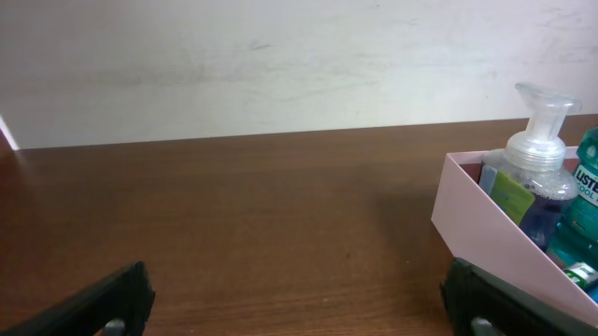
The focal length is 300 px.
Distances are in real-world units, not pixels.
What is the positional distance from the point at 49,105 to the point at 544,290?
767mm

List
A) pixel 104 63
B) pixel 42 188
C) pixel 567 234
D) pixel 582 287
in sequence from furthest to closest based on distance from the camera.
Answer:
1. pixel 104 63
2. pixel 42 188
3. pixel 567 234
4. pixel 582 287

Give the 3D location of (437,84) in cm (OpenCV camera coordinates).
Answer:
(27.2, -16.6, 59.6)

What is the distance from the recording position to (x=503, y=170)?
0.911ft

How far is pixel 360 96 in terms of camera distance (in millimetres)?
600

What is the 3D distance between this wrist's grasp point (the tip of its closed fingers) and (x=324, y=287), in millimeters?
217

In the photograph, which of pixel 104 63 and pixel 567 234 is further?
pixel 104 63

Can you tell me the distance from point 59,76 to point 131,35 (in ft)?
0.525

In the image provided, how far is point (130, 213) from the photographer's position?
0.412m

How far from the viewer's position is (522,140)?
0.265 metres

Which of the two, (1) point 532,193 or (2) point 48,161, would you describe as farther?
(2) point 48,161

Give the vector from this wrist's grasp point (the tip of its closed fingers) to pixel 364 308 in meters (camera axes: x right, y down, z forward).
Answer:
(0.060, 0.093, 0.179)

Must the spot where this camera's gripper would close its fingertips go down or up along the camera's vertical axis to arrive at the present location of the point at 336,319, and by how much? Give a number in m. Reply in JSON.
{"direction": "down", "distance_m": 0.099}

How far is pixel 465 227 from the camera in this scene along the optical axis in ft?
0.956

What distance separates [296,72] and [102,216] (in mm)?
394

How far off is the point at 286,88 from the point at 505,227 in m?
0.444

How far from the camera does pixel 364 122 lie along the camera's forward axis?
2.059ft

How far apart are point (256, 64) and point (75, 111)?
0.363 meters

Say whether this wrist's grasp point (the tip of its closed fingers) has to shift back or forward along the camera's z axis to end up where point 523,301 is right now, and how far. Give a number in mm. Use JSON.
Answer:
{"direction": "back", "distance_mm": 30}

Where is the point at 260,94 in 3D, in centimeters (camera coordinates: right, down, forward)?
(-7.6, -14.3, 58.7)

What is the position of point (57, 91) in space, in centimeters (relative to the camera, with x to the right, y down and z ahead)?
(-45.2, -14.5, 55.9)

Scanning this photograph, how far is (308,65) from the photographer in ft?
1.856

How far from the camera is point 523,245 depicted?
216 millimetres

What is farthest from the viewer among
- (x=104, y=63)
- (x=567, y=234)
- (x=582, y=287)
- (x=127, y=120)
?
(x=127, y=120)

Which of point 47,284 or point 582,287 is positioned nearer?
point 582,287

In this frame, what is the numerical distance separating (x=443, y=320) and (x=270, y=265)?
170mm

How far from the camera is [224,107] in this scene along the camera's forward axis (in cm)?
59.5
